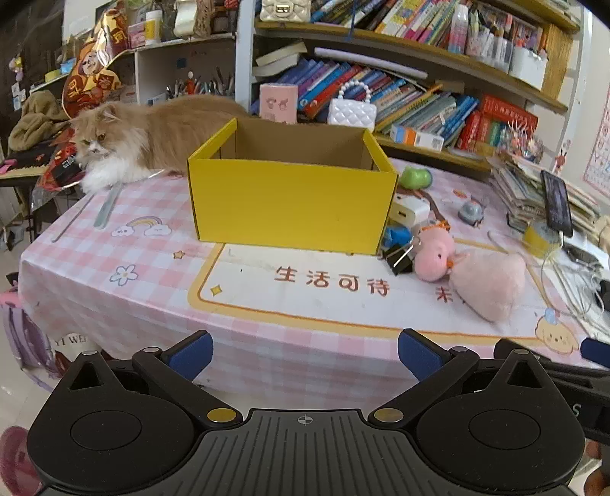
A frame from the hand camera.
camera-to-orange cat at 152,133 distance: 479 mm
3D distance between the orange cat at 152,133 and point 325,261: 447 mm
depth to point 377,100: 678 mm
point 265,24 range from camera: 525 mm
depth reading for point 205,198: 321 mm
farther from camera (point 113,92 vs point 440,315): point 113,92
